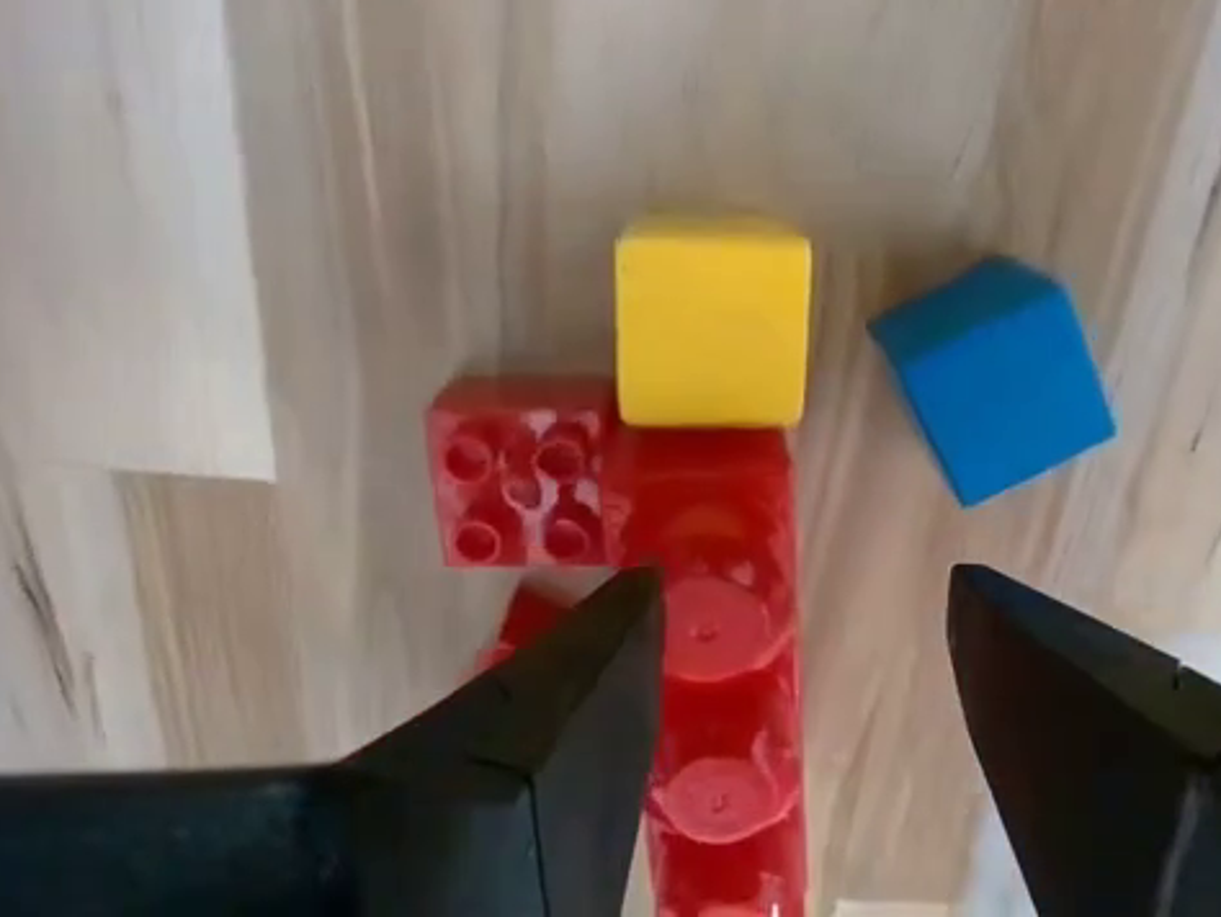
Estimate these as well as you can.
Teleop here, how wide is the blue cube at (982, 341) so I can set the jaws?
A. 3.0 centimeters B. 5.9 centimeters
A. 3.0 centimeters
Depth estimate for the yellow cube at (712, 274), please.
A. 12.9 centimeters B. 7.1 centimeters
A. 12.9 centimeters
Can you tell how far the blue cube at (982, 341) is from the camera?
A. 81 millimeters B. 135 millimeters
B. 135 millimeters
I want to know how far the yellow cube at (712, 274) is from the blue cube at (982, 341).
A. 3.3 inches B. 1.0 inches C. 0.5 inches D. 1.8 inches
D. 1.8 inches
